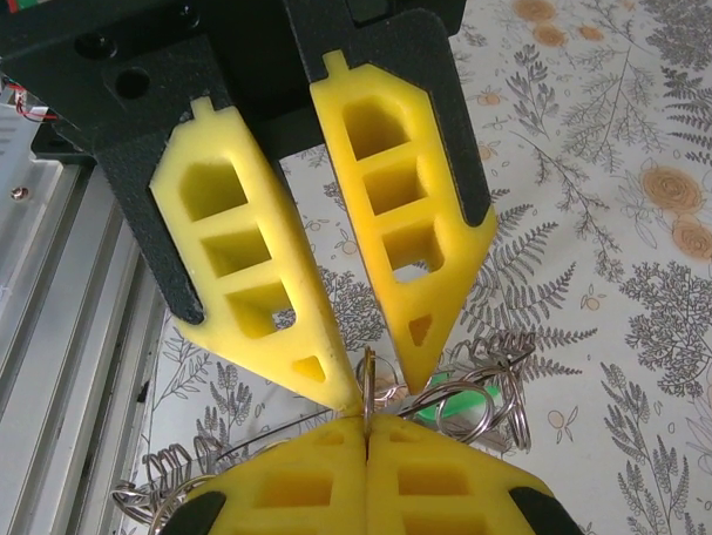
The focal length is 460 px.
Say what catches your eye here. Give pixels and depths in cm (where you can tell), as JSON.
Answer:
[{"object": "small silvery split ring", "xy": [366, 381]}, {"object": "green key tag", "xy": [459, 398], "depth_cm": 21.7}]

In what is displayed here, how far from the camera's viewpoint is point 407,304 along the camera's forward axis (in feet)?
0.285

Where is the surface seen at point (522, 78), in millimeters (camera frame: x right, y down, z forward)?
(133, -151, 360)

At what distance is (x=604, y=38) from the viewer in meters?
0.391

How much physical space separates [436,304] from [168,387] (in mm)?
188

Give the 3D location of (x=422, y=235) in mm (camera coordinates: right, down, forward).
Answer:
(13, -6, 90)

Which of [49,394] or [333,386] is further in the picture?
[49,394]

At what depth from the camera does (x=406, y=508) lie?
59mm

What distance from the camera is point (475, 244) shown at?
8.7cm

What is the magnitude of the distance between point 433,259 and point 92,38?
0.074 meters

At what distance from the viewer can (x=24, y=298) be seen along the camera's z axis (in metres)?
0.252

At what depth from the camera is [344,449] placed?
0.246 feet

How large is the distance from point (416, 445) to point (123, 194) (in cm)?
6.8

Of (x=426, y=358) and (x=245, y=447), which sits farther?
(x=245, y=447)

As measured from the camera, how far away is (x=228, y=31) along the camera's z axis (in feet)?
0.285

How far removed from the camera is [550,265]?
10.73 inches

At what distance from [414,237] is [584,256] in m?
0.227

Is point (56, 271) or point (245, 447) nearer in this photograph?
point (245, 447)
